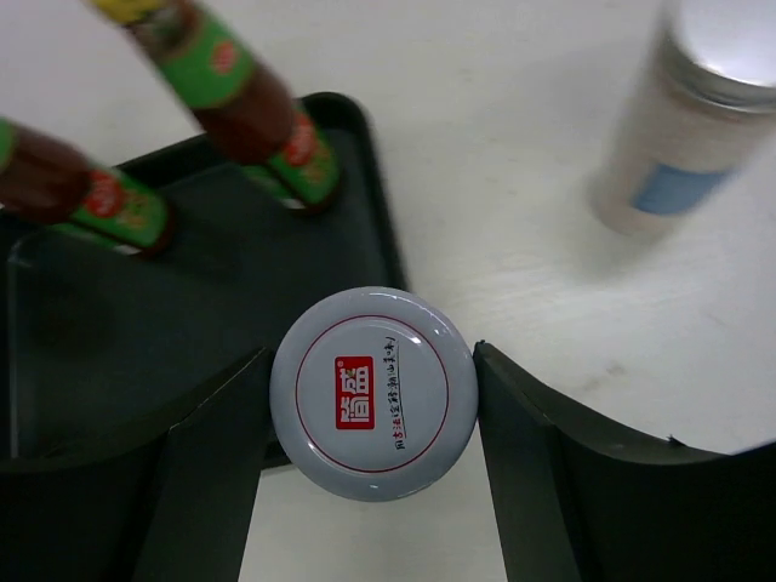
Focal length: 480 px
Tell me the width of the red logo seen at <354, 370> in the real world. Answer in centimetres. approx. 1.1 cm
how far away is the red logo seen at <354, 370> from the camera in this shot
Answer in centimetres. approx. 13.6 cm
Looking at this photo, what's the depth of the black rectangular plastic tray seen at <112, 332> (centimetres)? approx. 35.9 cm
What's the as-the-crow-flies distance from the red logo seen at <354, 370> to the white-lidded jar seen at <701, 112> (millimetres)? approx. 150 mm
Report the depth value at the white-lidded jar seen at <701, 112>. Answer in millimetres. approx. 165 mm
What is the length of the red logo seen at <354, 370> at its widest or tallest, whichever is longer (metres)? approx. 0.020 m
